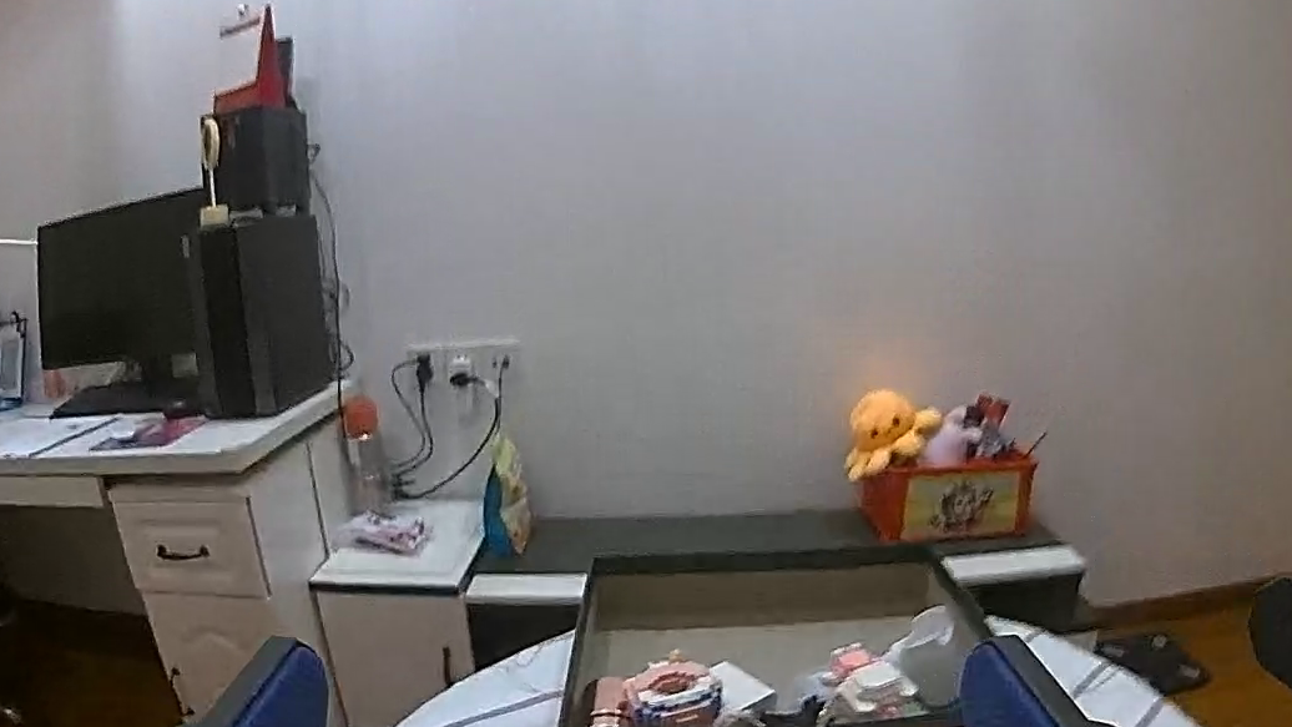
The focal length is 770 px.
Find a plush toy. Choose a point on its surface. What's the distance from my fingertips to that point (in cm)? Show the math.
Where the fingertips would meet: at (636, 621), depth ≈ 13.1 cm
Plush toy: at (887, 429), depth ≈ 138.8 cm
Ahead = object depth - fingertip depth = 138.8 - 13.1 = 125.7 cm
Right of the fingertips ≈ 46.7 cm
Down from the fingertips ≈ -2.0 cm
Total distance = sqrt(ahead^2 + right^2 + down^2) = sqrt(125.7^2 + 46.7^2 + (-2.0)^2) = 134.1 cm
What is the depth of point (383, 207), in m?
1.470
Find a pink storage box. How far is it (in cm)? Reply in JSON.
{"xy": [776, 615], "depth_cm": 57.9}
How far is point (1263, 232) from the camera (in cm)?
140.7
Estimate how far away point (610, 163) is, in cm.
144.2
